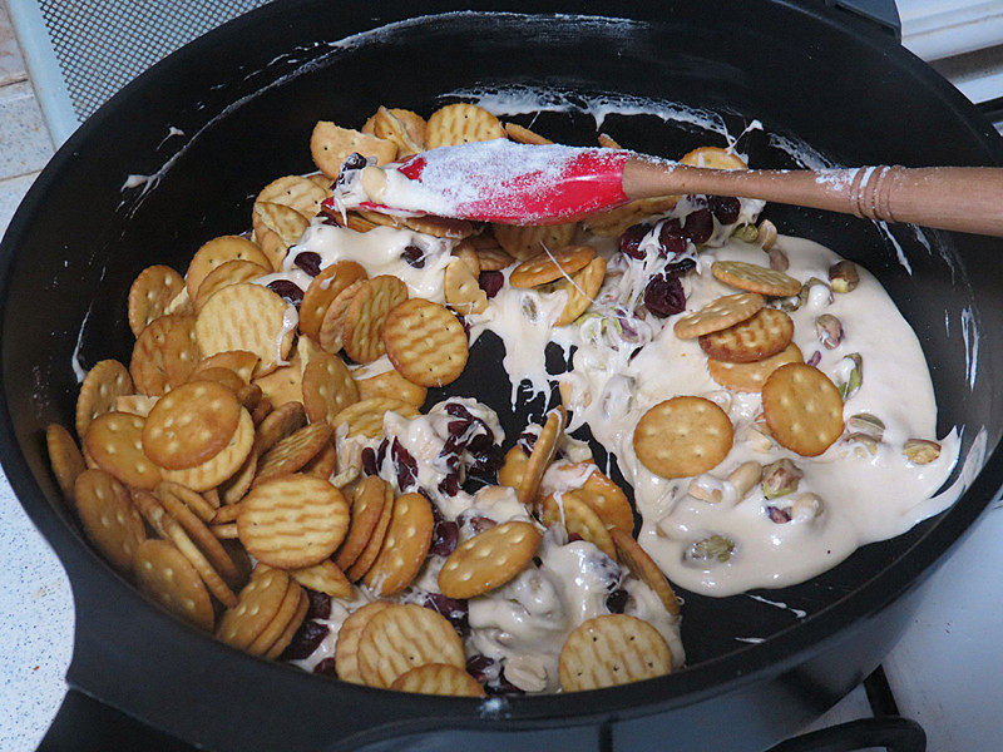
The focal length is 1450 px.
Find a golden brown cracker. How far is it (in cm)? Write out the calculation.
Position in the image: (292, 520)
Opposite edges: (238, 529), (347, 511)
Span in pixels = sqrt((347 - 238)^2 + (529 - 511)^2) = 110 px
Physical span ≈ 4.3 cm
Distance from the camera = focal length * physical span / span in pixels = 1450 * 4.3 / 110 = 56.7 cm
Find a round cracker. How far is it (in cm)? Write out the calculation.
Position in the image: (612, 653)
Opposite edges: (558, 663), (667, 644)
Span in pixels = sqrt((667 - 558)^2 + (663 - 644)^2) = 111 px
Physical span ≈ 4.0 cm
Distance from the camera = focal length * physical span / span in pixels = 1450 * 4.0 / 111 = 52.3 cm
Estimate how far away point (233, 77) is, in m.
0.65
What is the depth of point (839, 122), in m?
0.64
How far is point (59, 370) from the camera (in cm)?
59.9
